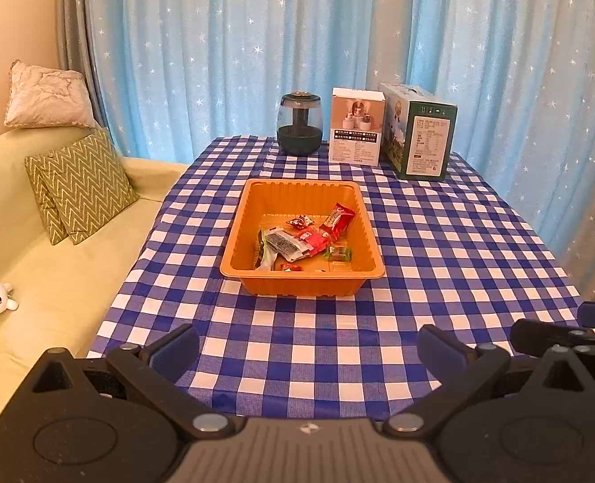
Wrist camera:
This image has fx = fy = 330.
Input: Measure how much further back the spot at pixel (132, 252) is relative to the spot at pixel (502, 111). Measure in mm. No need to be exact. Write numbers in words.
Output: one hundred seventy-three millimetres
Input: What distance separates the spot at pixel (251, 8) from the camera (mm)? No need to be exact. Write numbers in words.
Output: nine hundred forty-four millimetres
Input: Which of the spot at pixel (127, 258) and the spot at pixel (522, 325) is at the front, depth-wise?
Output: the spot at pixel (522, 325)
